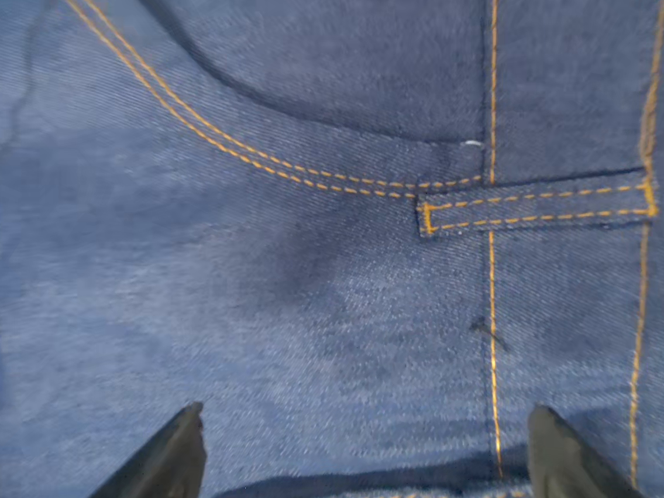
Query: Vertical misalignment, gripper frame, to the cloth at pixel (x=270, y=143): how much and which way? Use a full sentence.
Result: In the end effector frame, the vertical misalignment between the approach axis and the cloth at pixel (x=270, y=143) is 4.9cm up.
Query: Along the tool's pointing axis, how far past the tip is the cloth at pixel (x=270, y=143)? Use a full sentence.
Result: To be level with the cloth at pixel (x=270, y=143), the gripper must still advance 5.6cm.
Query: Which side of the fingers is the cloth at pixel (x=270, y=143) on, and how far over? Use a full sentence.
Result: The TCP must translate sideways to align with the cloth at pixel (x=270, y=143), by 2.7cm to the left.
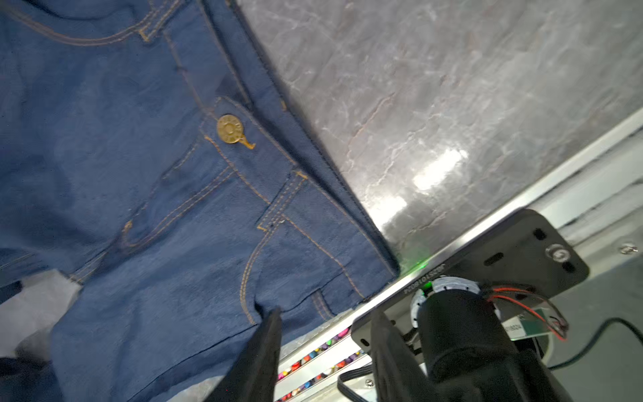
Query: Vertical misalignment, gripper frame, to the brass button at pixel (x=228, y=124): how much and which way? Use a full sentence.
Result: In the end effector frame, the vertical misalignment between the approach axis and the brass button at pixel (x=228, y=124) is 5.2cm up.
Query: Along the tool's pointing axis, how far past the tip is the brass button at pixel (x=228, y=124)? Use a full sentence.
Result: To be level with the brass button at pixel (x=228, y=124), the gripper must still advance 12.9cm.
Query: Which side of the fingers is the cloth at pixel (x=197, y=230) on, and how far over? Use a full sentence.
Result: The TCP must translate sideways to align with the cloth at pixel (x=197, y=230), by 11.3cm to the left.
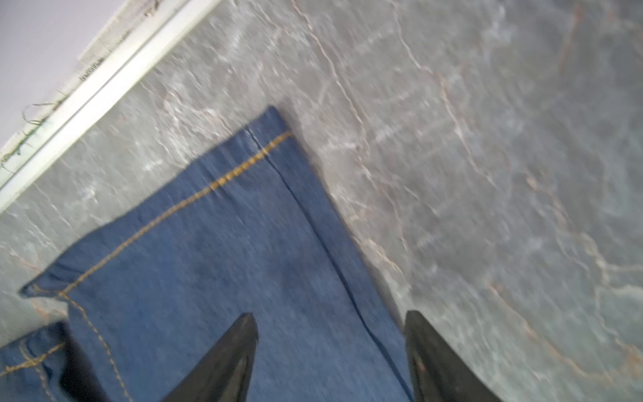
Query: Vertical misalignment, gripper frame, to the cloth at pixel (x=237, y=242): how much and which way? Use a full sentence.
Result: In the end effector frame, the vertical misalignment between the approach axis and the cloth at pixel (x=237, y=242) is 1.9cm up.
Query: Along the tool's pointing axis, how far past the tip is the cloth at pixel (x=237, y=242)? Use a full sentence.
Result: To be level with the cloth at pixel (x=237, y=242), the gripper must still advance 3.1cm.
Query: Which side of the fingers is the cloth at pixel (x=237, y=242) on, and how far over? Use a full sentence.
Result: The TCP must translate sideways to align with the cloth at pixel (x=237, y=242), by 4.3cm to the left.
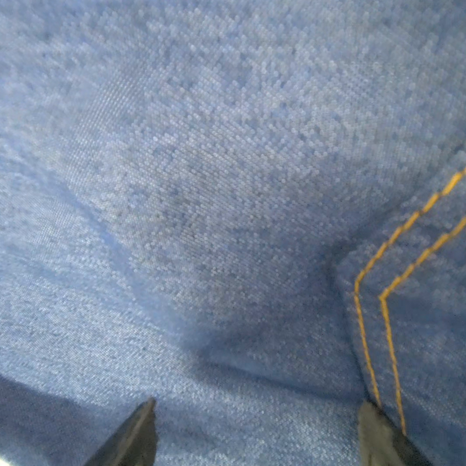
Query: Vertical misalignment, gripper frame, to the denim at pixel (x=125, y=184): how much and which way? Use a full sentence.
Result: In the end effector frame, the vertical misalignment between the approach axis and the denim at pixel (x=125, y=184) is 6.6cm up.
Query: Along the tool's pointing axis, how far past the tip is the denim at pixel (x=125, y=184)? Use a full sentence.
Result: To be level with the denim at pixel (x=125, y=184), the gripper must still advance 2.3cm.
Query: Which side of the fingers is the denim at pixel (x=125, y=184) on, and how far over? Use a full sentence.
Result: The TCP must translate sideways to align with the denim at pixel (x=125, y=184), by 3.6cm to the left.
